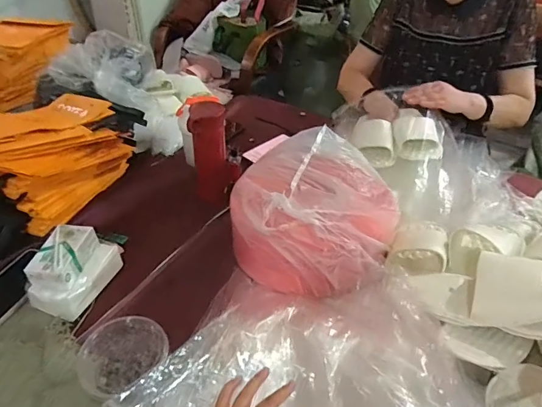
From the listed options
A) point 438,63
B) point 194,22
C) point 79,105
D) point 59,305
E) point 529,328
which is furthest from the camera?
point 194,22

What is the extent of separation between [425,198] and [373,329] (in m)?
0.32

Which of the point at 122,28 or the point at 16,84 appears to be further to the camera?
the point at 122,28

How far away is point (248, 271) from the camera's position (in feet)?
2.37

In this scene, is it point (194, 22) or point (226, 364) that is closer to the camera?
point (226, 364)

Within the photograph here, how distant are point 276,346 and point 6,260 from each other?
19.63 inches

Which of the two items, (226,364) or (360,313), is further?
(360,313)

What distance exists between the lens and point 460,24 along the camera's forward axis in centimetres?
100.7

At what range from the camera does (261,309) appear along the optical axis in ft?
2.05

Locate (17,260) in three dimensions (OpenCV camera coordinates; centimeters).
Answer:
(-44.3, 10.0, 71.7)

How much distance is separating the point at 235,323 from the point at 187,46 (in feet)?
5.16

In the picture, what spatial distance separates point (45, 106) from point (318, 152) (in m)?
0.66

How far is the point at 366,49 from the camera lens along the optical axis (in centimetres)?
111.2

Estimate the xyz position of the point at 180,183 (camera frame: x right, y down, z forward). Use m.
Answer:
(-0.216, -0.047, 0.980)

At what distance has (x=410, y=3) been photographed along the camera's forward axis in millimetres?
1043

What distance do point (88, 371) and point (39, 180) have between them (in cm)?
36.4

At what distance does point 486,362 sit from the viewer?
0.53 m

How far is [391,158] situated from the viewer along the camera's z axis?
2.919 feet

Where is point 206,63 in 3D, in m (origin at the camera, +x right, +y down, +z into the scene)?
(-0.286, -0.617, 1.812)

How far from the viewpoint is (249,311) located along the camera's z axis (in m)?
0.62

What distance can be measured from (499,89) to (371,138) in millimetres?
380

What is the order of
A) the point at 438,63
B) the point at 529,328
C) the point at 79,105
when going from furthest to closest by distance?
the point at 438,63 → the point at 79,105 → the point at 529,328

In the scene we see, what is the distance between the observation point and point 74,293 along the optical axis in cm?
62.8
